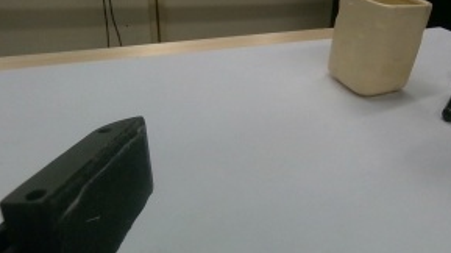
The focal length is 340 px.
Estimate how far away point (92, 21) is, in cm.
133.9
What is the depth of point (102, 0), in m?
1.324
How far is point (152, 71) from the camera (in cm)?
39.6
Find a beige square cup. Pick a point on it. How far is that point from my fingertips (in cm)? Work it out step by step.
Where the fingertips would meet: at (309, 126), depth ≈ 11.2 cm
Beige square cup: at (378, 39), depth ≈ 35.4 cm
Forward = object depth - fingertip depth = 35.4 - 11.2 = 24.2 cm
Right of the fingertips ≈ 9.6 cm
Down from the fingertips ≈ -7.6 cm
Straight-line distance = sqrt(forward^2 + right^2 + down^2) = sqrt(24.2^2 + 9.6^2 + (-7.6)^2) = 27.1 cm
